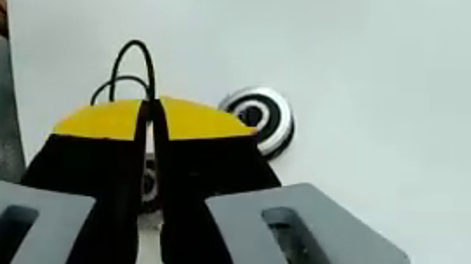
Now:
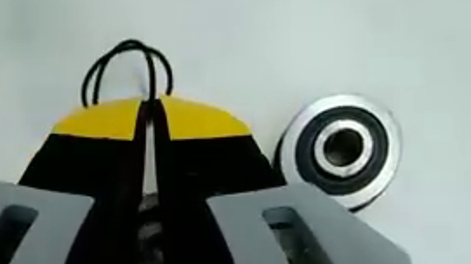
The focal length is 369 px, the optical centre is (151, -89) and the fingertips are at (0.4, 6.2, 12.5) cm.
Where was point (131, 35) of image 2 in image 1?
[134, 37]
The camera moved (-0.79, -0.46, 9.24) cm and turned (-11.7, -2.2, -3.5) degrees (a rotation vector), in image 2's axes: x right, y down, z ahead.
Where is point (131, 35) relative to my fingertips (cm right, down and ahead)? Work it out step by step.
Match in image 1: (134, 37)
Lens distortion: too large to triangulate
Estimated depth ≈ 17.4 cm
Right of the camera ≈ -1.0 cm
Down from the camera ≈ 6.1 cm
Offset = (right, down, depth) − fingertips = (-1.0, 6.1, 17.4) − (0.4, 6.2, 12.5) = (-1.4, -0.1, 4.9) cm
Between the fingers? no
